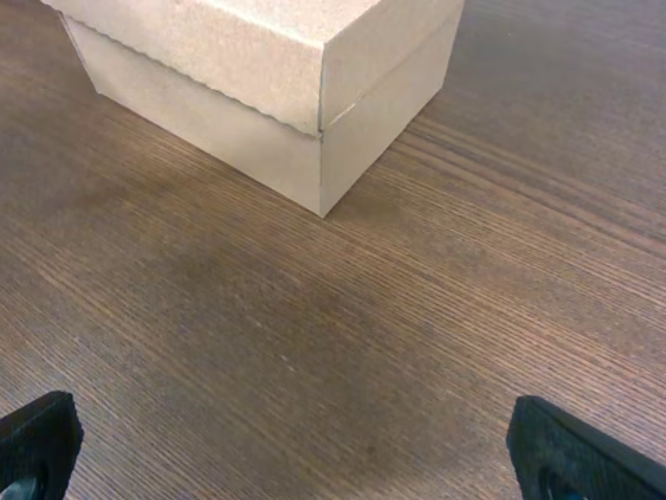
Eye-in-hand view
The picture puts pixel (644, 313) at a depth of 22 cm.
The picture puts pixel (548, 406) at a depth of 9 cm.
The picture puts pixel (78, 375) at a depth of 19 cm.
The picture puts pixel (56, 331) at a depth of 20 cm.
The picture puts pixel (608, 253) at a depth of 23 cm.
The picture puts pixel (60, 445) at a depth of 8 cm.
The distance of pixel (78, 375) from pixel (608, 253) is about 26 cm.
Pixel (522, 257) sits 23 cm from the camera.
